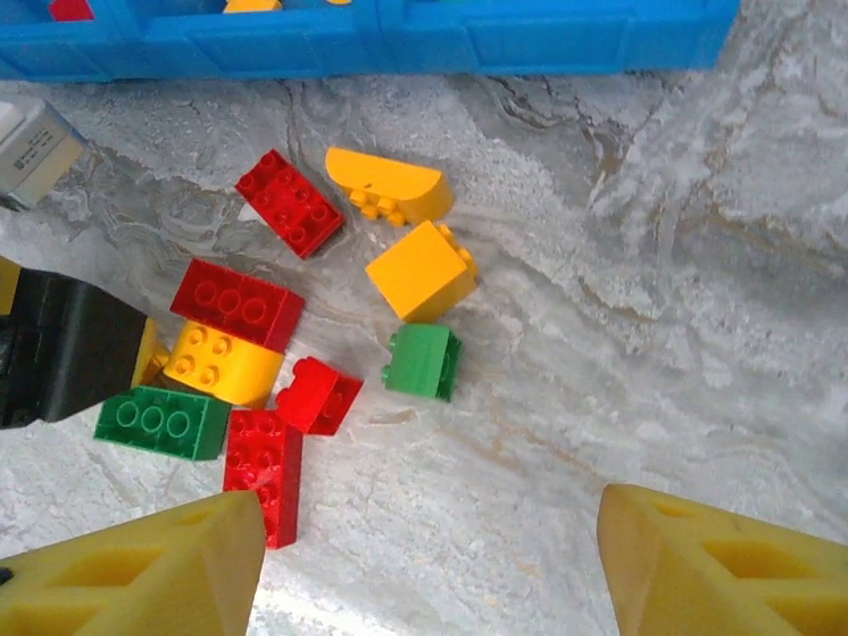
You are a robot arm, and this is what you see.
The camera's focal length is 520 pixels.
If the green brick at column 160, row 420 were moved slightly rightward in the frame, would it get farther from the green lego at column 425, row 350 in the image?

No.

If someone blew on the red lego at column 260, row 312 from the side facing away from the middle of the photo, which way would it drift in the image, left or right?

Right.

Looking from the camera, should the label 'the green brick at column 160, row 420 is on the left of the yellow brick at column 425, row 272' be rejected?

No.

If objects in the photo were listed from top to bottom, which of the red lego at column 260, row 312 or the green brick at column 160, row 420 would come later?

The green brick.

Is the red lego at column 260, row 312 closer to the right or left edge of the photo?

Left.

